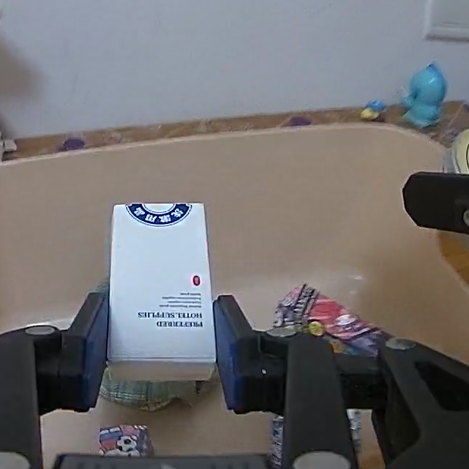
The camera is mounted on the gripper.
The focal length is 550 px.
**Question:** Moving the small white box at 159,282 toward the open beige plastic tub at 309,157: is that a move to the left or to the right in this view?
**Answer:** Right

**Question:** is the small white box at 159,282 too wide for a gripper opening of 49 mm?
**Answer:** No

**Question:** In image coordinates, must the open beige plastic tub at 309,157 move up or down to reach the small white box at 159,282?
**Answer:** Down

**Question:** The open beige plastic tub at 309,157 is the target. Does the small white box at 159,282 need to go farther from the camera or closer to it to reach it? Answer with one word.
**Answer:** Farther

